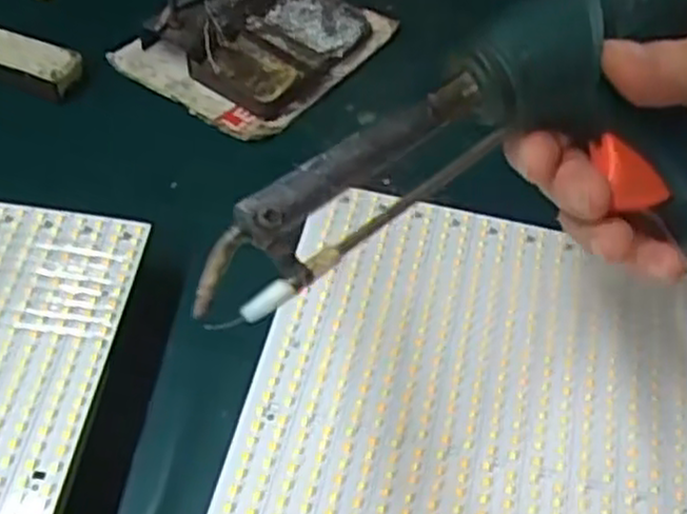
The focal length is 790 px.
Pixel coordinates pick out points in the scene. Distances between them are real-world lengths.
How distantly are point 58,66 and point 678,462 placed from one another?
1.262ft

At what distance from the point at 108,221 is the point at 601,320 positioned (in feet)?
0.75

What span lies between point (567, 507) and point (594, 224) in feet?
0.37

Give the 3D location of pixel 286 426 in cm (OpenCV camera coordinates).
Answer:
(-2.2, 6.6, 30.8)

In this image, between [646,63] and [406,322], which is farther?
[406,322]

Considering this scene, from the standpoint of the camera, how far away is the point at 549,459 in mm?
303

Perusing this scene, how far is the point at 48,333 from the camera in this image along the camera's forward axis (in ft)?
1.08

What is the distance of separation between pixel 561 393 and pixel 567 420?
12 millimetres

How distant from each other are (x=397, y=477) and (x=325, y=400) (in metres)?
0.04

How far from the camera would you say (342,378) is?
0.32 metres

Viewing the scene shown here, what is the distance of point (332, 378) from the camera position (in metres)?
0.32

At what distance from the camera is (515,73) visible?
0.781 feet

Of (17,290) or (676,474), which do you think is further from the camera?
(17,290)

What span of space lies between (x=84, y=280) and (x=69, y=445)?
0.256ft

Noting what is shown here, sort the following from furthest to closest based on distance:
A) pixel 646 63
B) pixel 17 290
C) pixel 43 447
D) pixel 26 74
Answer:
pixel 26 74 > pixel 17 290 > pixel 43 447 > pixel 646 63

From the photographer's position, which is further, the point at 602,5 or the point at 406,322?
the point at 406,322

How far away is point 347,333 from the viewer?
337 mm

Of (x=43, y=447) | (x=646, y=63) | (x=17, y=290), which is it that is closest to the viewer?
(x=646, y=63)

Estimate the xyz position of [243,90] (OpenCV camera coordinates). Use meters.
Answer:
(-0.060, -0.100, 0.476)

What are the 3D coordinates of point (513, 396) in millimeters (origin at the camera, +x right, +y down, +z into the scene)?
(70, 57, 321)

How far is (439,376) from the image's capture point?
32.5 centimetres

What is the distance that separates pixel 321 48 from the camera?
49.9cm

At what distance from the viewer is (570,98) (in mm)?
242
